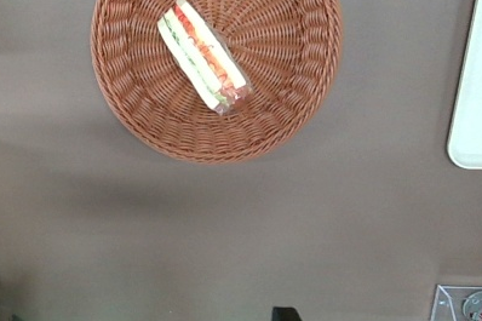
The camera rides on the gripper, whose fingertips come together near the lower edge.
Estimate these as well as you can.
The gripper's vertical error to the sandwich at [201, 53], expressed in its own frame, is 4 inches up.
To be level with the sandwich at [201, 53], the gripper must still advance 15 inches.
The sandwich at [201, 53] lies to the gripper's right.
